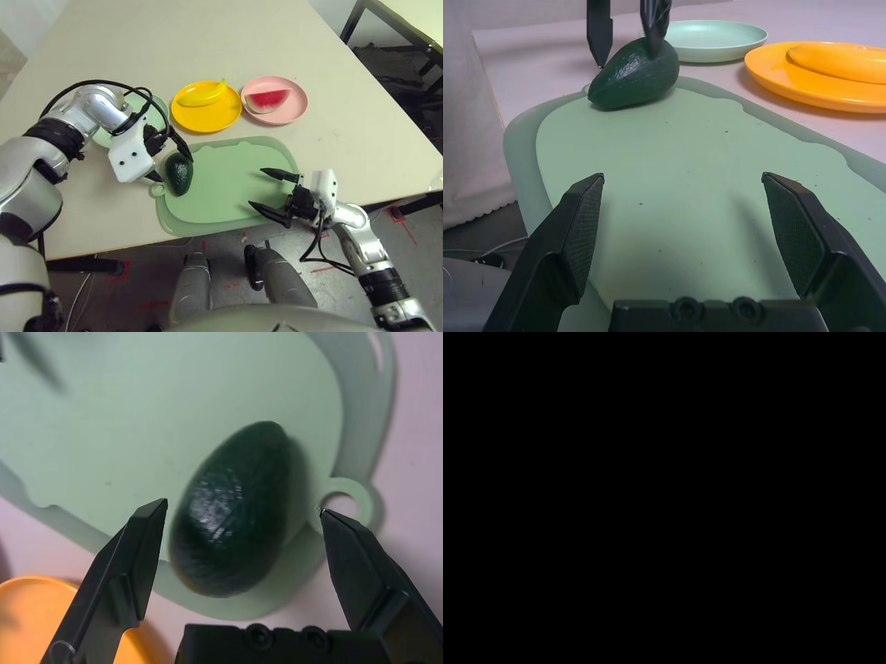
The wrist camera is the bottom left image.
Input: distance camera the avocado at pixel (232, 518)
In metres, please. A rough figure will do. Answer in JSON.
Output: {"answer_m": 0.11}
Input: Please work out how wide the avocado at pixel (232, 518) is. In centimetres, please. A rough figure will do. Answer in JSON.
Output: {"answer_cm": 5}
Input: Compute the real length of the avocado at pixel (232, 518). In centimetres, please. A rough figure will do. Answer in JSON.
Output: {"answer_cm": 9}
